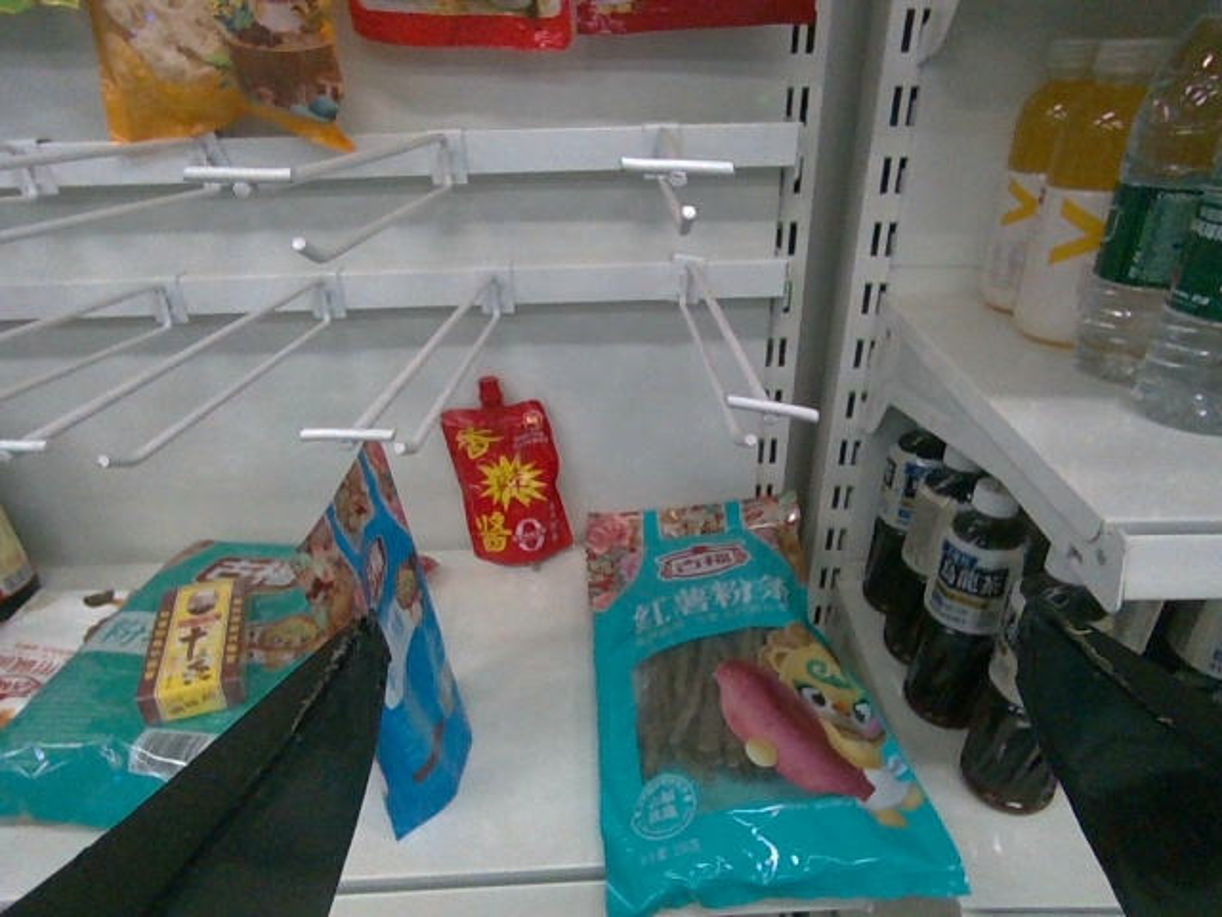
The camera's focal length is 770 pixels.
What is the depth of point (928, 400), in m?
0.534
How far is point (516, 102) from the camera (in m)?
0.550
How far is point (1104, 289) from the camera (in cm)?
45.6
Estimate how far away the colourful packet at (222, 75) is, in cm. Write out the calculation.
Actual size ≈ 15.3 cm
Edges: (102, 75), (338, 75)
Size in the image = 338 - 102 = 236 px
Depth = focal length * actual size / size in the image = 770 * 15.3 / 236 = 49.9 cm
